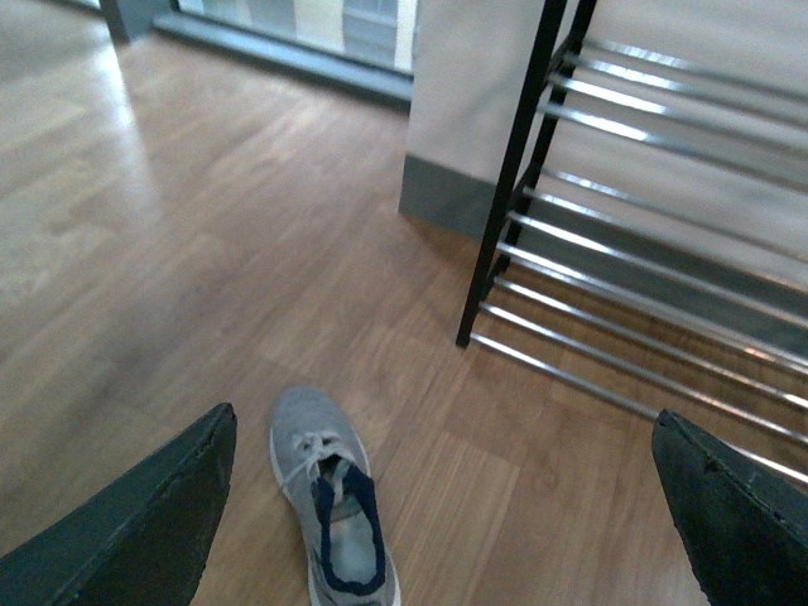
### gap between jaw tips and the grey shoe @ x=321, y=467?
That's about 43.1 cm.

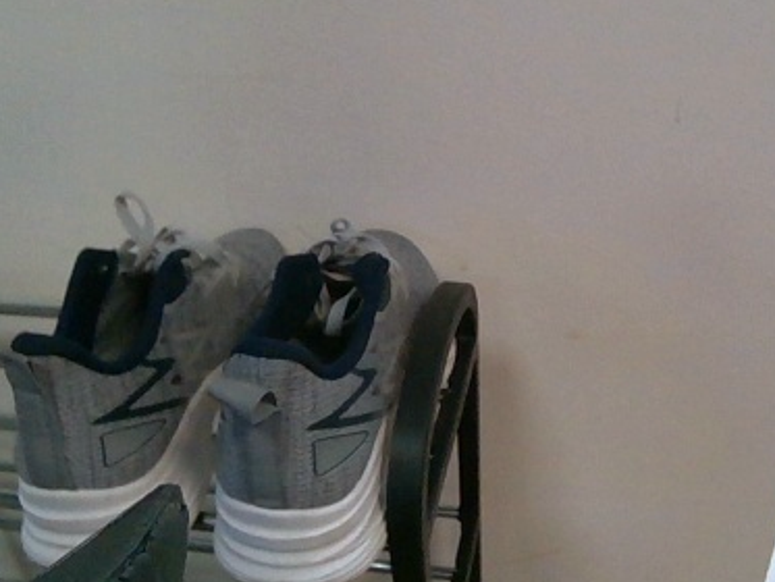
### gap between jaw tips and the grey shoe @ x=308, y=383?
That's about 26.7 cm.

